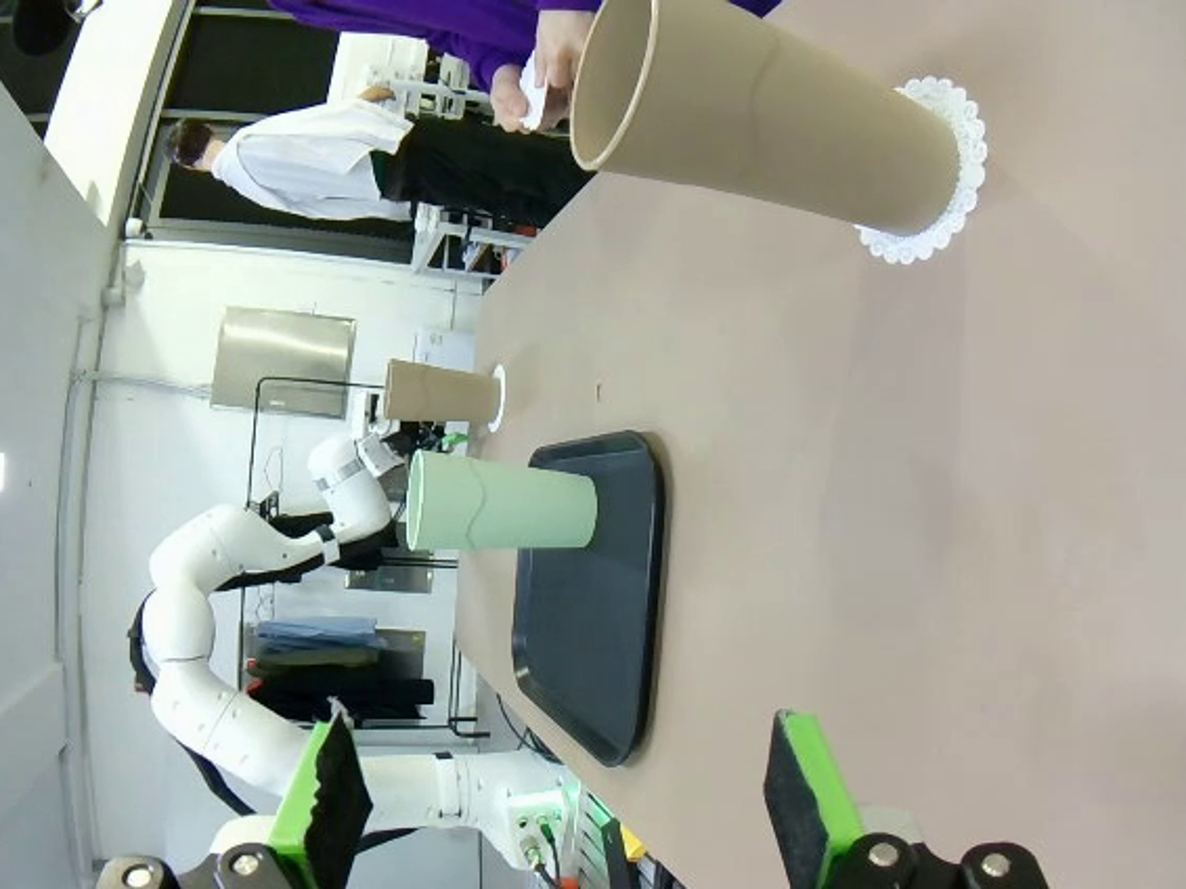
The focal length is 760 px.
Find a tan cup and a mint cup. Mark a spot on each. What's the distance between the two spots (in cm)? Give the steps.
Tan cup: pixel (696, 93), depth ≈ 22.9 cm
Mint cup: pixel (468, 502), depth ≈ 62.0 cm
Offset in the image plane ≈ 17.7 cm
Depth offset = 62.0 - 22.9 = 39.1 cm
Distance = √(offset in the image plane² + depth offset²) = √(17.7² + 39.1²) = 42.9 cm
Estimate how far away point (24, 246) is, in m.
2.638
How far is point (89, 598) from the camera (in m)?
3.740
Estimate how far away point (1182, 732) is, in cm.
17.6
